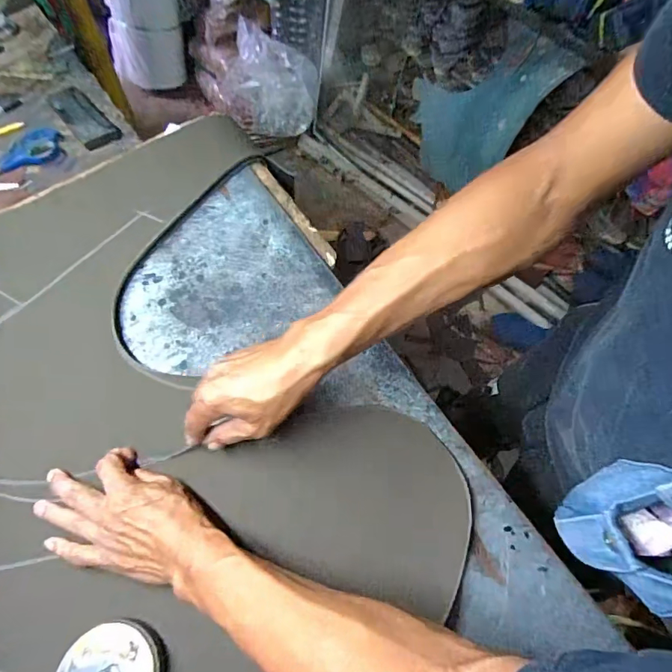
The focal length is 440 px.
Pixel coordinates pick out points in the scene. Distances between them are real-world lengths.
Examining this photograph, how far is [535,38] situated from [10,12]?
1269 millimetres

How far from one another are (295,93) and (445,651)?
1777 millimetres

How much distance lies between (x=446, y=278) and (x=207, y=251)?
32.5 cm

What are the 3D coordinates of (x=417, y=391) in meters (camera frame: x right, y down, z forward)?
(0.086, 0.059, 0.460)

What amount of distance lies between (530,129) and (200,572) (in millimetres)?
1500

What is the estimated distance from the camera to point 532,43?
4.085ft

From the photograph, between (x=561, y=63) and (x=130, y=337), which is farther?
(x=561, y=63)

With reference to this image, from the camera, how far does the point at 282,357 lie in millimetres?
351

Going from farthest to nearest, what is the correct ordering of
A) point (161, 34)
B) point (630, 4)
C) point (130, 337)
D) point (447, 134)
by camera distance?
point (161, 34) → point (447, 134) → point (630, 4) → point (130, 337)

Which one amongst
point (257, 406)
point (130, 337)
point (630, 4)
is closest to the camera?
point (257, 406)

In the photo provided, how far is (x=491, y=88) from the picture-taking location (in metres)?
1.41

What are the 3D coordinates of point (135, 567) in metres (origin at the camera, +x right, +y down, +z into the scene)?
(-0.165, 0.191, 0.361)

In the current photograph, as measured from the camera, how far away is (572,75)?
1.21 m

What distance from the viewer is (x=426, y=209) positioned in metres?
1.71

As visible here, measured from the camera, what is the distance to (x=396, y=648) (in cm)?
23.9

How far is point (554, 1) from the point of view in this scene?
3.735ft

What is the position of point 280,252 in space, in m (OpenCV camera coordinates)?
(-0.068, -0.102, 0.534)

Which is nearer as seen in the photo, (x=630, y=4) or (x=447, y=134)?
(x=630, y=4)

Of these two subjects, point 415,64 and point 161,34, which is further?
point 161,34

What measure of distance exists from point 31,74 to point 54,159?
0.907 feet

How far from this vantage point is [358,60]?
174.4 centimetres

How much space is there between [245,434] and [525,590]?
0.28 m

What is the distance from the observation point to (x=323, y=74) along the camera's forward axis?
174.9 cm
